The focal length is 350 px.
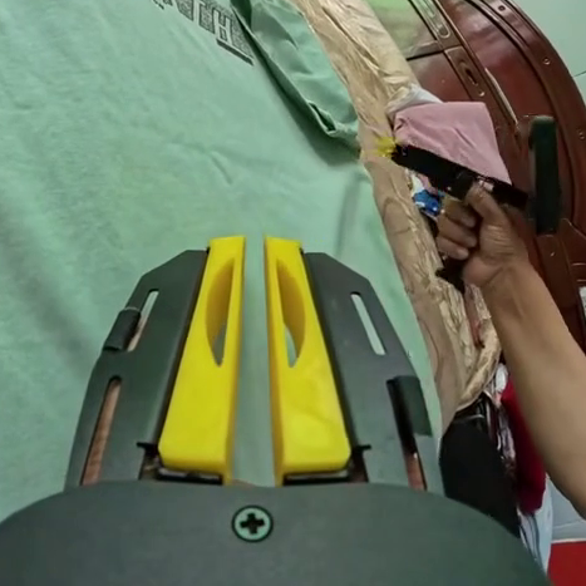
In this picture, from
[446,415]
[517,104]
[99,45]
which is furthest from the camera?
[517,104]

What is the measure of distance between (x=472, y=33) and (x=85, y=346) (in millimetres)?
1664

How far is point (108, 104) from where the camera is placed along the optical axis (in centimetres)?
14.3

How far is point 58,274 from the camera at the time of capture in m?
0.109

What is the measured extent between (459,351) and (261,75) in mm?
543

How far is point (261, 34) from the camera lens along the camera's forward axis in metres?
0.323

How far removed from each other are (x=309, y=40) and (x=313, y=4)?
319 mm

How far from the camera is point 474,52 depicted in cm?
109.6

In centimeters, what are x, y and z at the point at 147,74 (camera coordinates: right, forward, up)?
(-8.5, 17.2, 12.9)

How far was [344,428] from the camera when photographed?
0.073 meters

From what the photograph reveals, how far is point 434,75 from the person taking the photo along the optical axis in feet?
3.496

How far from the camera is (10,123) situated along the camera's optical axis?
100 millimetres

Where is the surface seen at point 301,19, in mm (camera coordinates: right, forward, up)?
(23, 409, 387)

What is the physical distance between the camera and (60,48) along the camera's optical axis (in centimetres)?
12.3

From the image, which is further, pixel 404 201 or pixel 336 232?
pixel 404 201

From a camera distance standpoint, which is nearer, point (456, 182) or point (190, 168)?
point (190, 168)

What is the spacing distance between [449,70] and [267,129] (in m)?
1.182

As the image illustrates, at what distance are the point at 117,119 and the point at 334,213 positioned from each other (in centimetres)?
20.5

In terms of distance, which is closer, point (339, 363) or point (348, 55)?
point (339, 363)

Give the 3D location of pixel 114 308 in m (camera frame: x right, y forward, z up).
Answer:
(-0.068, 0.125, -0.007)

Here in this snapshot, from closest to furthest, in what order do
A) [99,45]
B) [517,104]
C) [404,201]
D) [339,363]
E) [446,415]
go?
[339,363] → [99,45] → [446,415] → [404,201] → [517,104]

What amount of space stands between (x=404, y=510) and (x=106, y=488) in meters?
0.050

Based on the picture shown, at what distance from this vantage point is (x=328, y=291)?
0.102 meters
